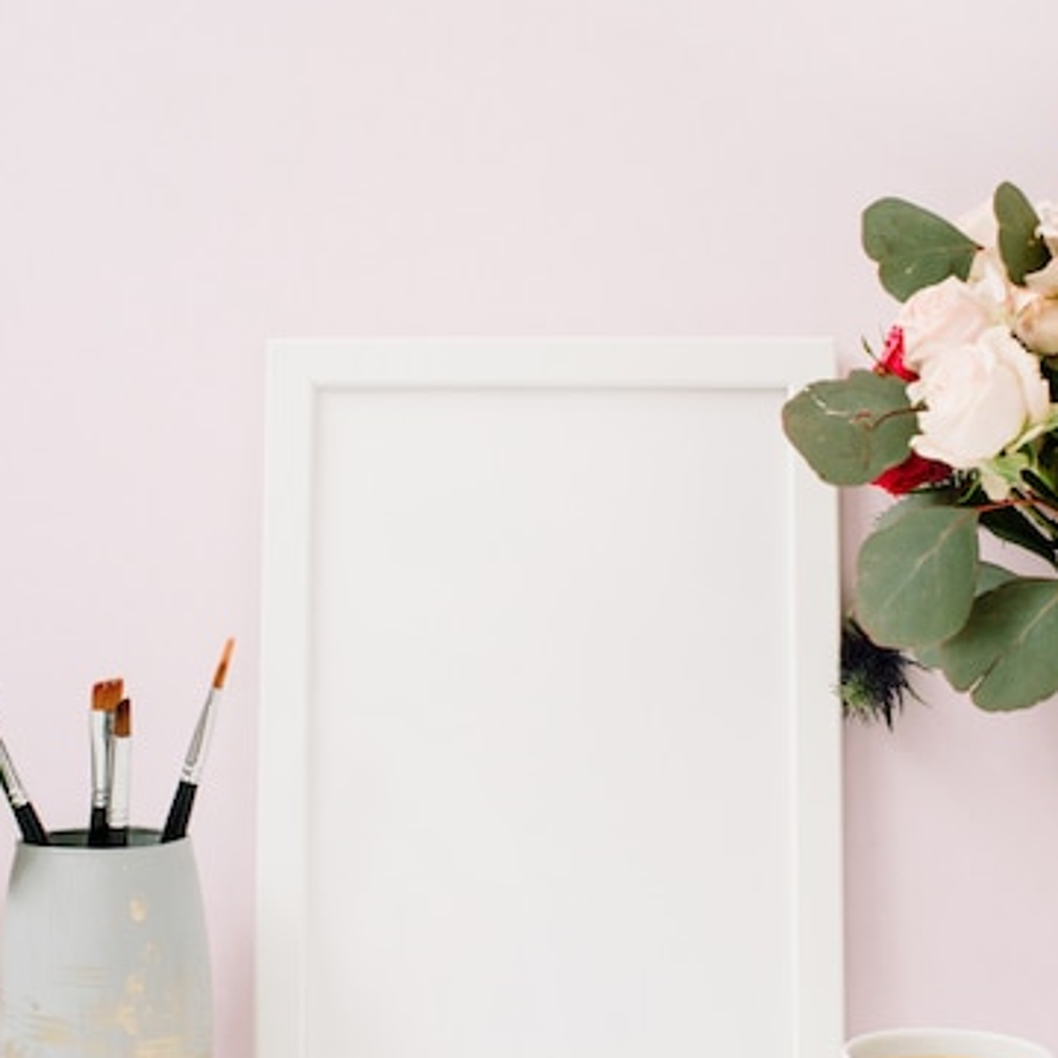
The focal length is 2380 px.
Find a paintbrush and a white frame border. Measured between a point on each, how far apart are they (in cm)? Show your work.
Paintbrush: pixel (195, 753), depth ≈ 97.3 cm
White frame border: pixel (301, 715), depth ≈ 101.8 cm
Offset in the image plane ≈ 4.1 cm
Depth offset = 101.8 − 97.3 = 4.5 cm
Total distance = √(offset in the image plane² + depth offset²) = √(4.1² + 4.5²) = 6.1 cm
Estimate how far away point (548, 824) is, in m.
1.02
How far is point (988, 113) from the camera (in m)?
1.04
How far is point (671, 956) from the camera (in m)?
1.01
